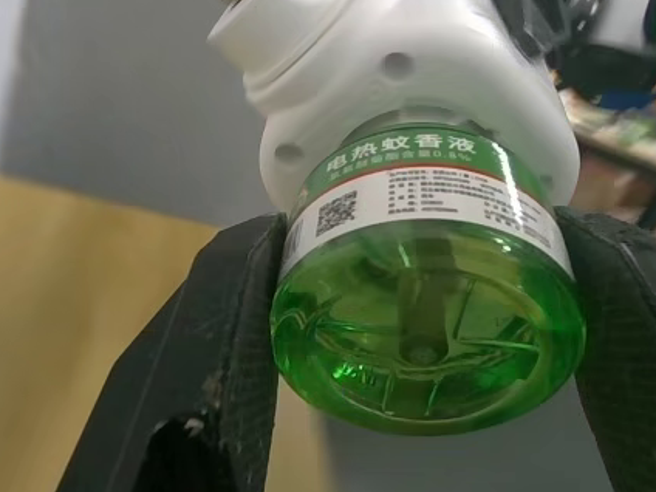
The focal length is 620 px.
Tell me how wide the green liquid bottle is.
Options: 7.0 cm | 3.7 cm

3.7 cm

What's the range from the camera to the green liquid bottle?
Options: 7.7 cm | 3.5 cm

7.7 cm

